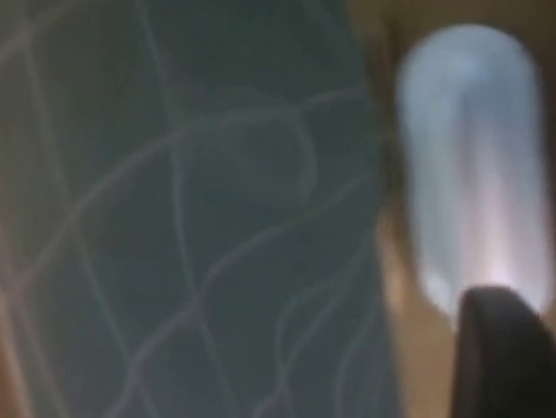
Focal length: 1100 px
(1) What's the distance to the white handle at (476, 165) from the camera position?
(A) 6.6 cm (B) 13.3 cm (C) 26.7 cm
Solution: B
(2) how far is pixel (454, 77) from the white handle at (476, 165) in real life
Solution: 1.1 cm
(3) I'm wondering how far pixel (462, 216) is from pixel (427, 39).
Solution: 2.2 cm
